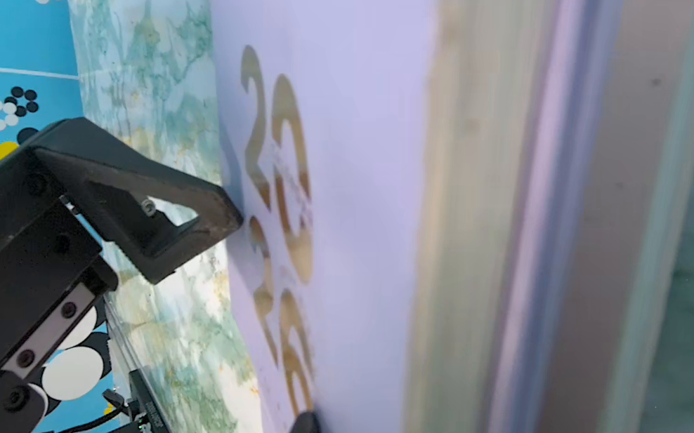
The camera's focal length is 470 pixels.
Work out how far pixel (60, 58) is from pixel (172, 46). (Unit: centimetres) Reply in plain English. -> I get 49.6 centimetres.
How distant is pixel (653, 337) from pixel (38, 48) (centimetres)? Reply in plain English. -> approx 75.8 centimetres
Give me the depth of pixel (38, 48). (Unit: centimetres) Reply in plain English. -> Around 62.9 centimetres.
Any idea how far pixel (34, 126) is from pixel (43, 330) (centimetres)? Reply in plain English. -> approx 58.5 centimetres
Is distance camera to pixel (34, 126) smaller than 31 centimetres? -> nope
